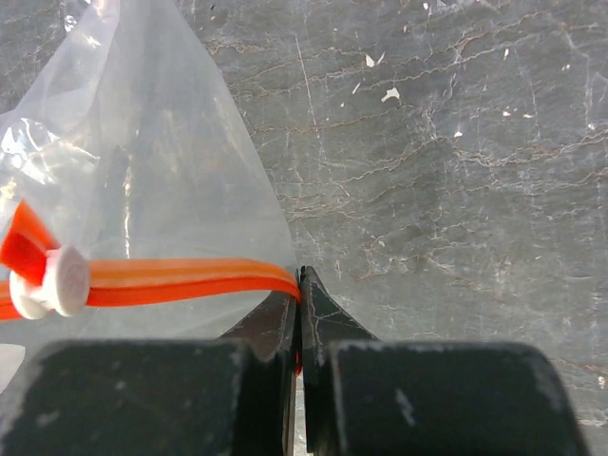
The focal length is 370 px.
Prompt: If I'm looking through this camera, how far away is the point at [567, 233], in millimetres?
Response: Around 198 millimetres.

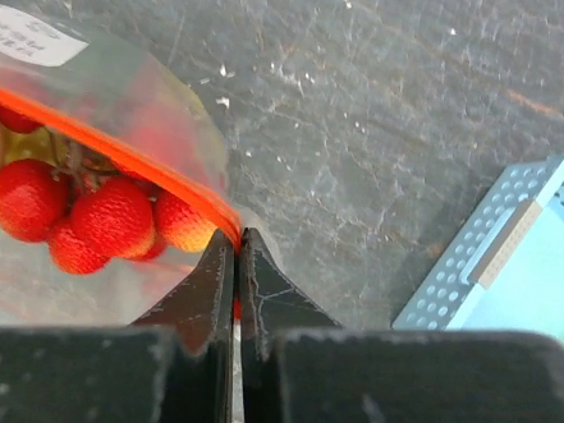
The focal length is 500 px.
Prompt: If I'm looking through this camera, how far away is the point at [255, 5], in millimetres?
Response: Around 400 millimetres.

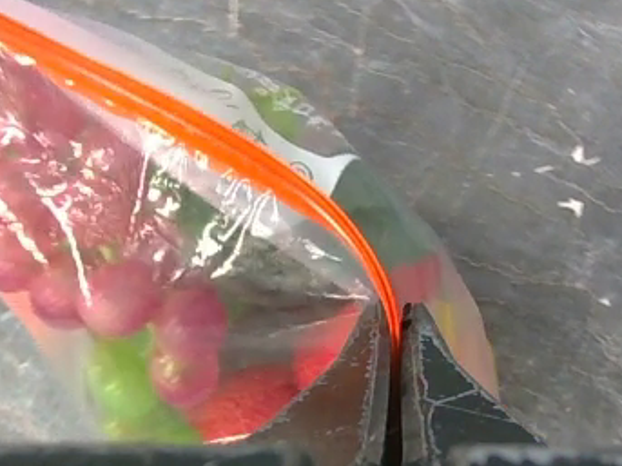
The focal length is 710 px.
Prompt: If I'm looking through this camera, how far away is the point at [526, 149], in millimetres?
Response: Around 328 millimetres.

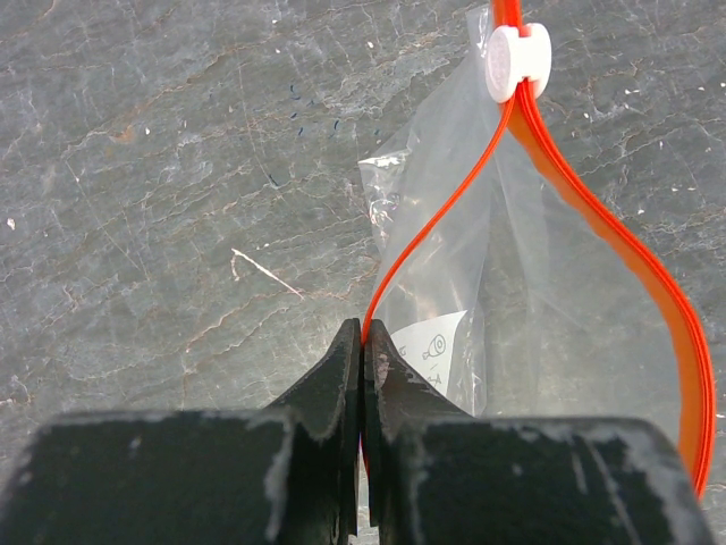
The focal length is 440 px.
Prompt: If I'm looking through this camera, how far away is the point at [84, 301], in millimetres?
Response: Around 358 millimetres.

